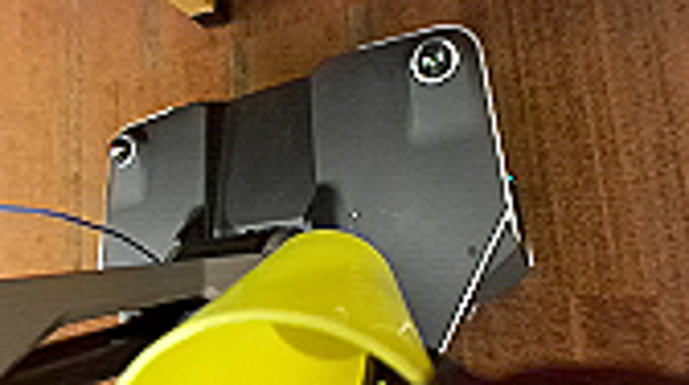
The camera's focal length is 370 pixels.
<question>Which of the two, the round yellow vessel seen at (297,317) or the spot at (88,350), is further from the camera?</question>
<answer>It would be the spot at (88,350).</answer>
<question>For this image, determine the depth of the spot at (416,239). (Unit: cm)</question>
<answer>The depth is 42.5 cm.</answer>
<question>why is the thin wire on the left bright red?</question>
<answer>the wire on the left isn't red, it's blue.</answer>
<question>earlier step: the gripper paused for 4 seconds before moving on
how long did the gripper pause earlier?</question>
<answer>4 seconds</answer>
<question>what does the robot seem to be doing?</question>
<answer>probably handling a cup-like object</answer>
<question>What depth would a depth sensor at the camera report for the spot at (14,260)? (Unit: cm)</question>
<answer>The depth is 121.3 cm.</answer>
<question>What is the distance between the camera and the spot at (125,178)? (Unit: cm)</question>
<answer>The depth is 64.2 cm.</answer>
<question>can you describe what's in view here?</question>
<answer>a dark grey, flat-topped device with light edging and ringed circles near its corners sits on a brown wood-grain surface. in front of it is a yellow, rounded, cup-like object next to some dark bar-like parts. a thin blue wire comes in from the left.</answer>
